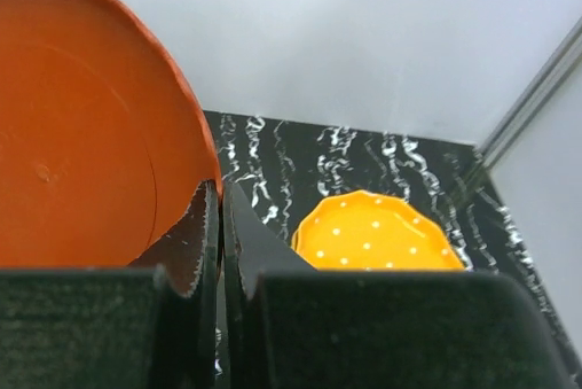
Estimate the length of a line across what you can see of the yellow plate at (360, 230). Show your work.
Real span: about 17.3 cm
Opposite edges: (298, 229), (441, 231)
Apparent span = sqrt((441 - 298)^2 + (231 - 229)^2) = 143 px
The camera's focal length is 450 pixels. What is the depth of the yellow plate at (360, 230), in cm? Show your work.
Depth = focal length * real span / apparent span = 450 * 17.3 / 143 = 54.4 cm
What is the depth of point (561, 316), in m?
0.552
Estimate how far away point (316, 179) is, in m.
0.652
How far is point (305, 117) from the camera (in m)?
0.731
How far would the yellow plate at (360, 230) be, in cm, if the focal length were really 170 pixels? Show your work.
Depth = focal length * real span / apparent span = 170 * 17.3 / 143 = 20.6 cm
